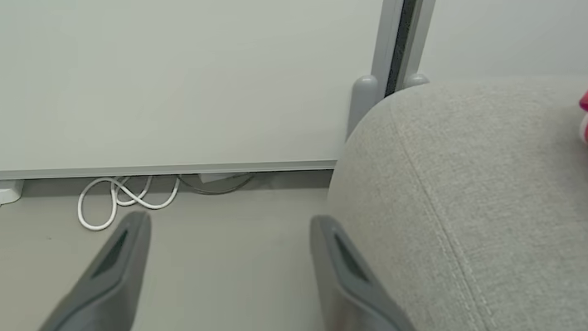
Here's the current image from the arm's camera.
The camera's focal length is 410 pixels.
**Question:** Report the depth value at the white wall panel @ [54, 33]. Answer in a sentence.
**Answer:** The white wall panel @ [54, 33] is at a depth of 57.6 centimetres.

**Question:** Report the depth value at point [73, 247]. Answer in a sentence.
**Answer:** Point [73, 247] is at a depth of 65.2 centimetres.

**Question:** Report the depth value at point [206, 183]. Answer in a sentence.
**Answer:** Point [206, 183] is at a depth of 81.0 centimetres.

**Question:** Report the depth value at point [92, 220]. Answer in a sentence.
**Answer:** Point [92, 220] is at a depth of 71.0 centimetres.

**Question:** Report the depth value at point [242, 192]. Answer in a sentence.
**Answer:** Point [242, 192] is at a depth of 80.3 centimetres.

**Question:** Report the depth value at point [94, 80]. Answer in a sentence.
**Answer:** Point [94, 80] is at a depth of 62.5 centimetres.

